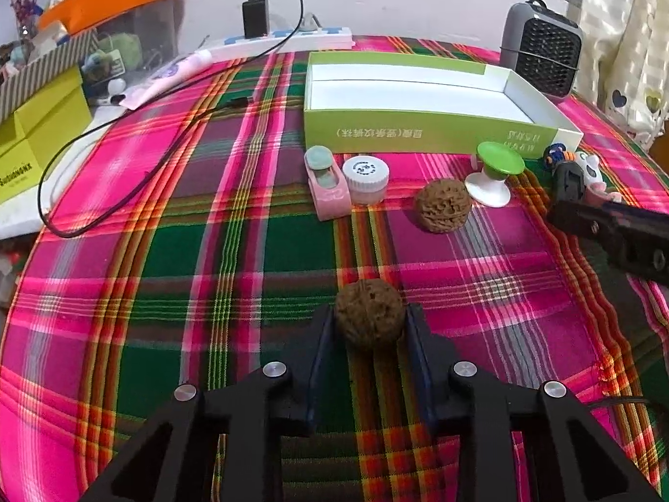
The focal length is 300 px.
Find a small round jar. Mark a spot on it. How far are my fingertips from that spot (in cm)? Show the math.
Where the fingertips would meet: pixel (367, 313), depth ≈ 13.1 cm
Small round jar: pixel (367, 175), depth ≈ 16.2 cm
Forward = object depth - fingertip depth = 16.2 - 13.1 = 3.1 cm
Right of the fingertips ≈ 0.0 cm
Down from the fingertips ≈ -6.7 cm
Straight-line distance = sqrt(forward^2 + right^2 + down^2) = sqrt(3.1^2 + 0.0^2 + (-6.7)^2) = 7.4 cm
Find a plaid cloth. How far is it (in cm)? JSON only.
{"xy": [196, 281], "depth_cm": 13.3}
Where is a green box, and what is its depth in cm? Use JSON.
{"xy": [367, 100], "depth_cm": 26.4}
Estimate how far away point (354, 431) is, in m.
0.10
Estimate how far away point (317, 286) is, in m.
0.14
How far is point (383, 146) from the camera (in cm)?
20.4
